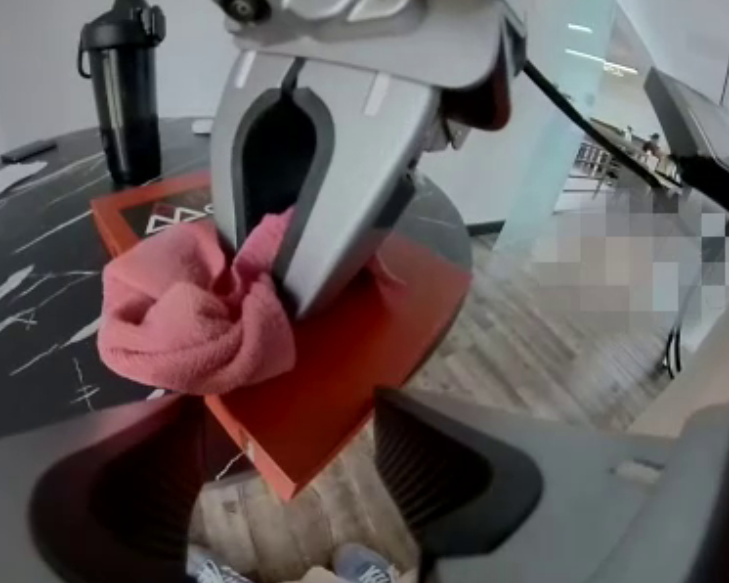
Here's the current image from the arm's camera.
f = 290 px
**please estimate depth for the cloth at x=184, y=319
A: 3.6 cm B: 8.6 cm C: 5.5 cm D: 2.3 cm**
B

**Find the real distance, not the image one, between the point at x=280, y=179 and the point at x=30, y=364.
A: 17.5 cm B: 10.7 cm**
A

**I want to know how far the point at x=513, y=329 is from the camera.
A: 84.9 cm B: 132.0 cm C: 54.6 cm D: 205.3 cm**
B

**Estimate how far from the lens the point at x=57, y=130 is.
A: 106.6 cm B: 25.0 cm C: 51.7 cm D: 219.9 cm**
C

